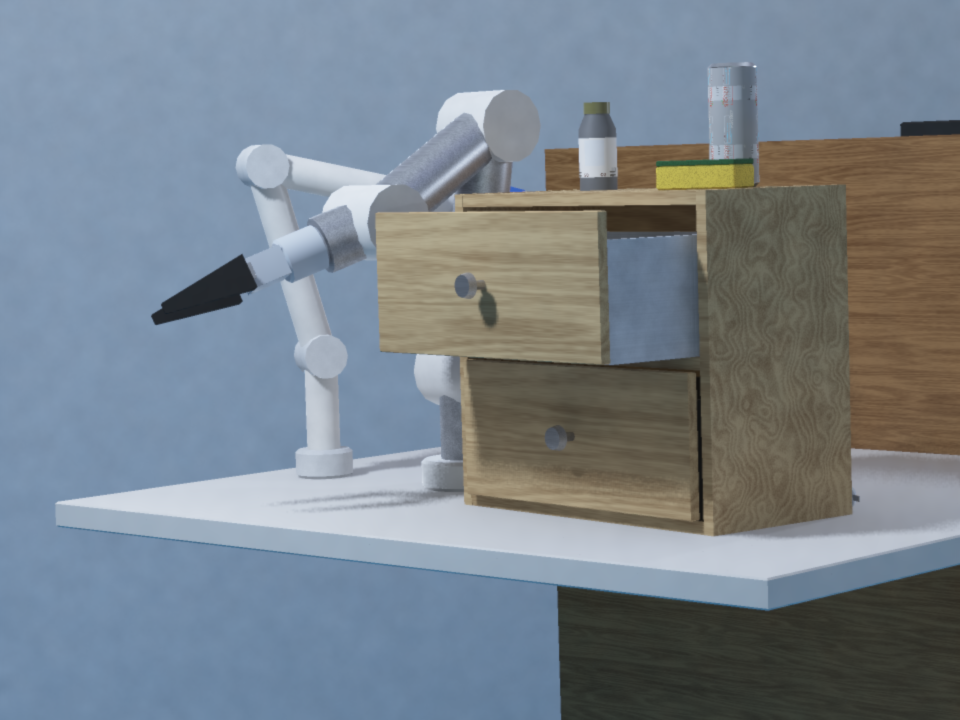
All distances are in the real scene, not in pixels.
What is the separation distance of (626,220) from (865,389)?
52.6 centimetres

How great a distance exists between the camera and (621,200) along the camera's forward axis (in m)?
2.721

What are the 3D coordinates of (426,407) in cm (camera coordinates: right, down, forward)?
(-11.1, 9.8, 539.9)

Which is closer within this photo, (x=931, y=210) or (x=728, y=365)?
(x=728, y=365)

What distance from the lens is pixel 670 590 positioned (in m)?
2.456

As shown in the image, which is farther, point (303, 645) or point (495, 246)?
point (303, 645)

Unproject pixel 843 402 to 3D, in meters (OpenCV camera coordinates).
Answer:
(0.386, 0.045, 2.766)

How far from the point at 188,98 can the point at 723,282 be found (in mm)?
2785

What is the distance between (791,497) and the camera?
8.926 ft

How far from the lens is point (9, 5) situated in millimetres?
5185

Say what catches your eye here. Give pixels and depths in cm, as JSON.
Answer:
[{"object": "sponge", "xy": [705, 174], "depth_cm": 273.7}]

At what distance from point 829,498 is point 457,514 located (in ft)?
1.355

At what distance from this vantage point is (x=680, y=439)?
8.729 feet

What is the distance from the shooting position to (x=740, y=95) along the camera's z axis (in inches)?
110.06

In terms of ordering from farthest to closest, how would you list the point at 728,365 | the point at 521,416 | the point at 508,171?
the point at 508,171, the point at 521,416, the point at 728,365

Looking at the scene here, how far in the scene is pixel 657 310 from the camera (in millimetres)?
2619

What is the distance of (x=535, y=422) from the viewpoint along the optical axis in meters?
2.835

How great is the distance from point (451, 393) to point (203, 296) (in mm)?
381
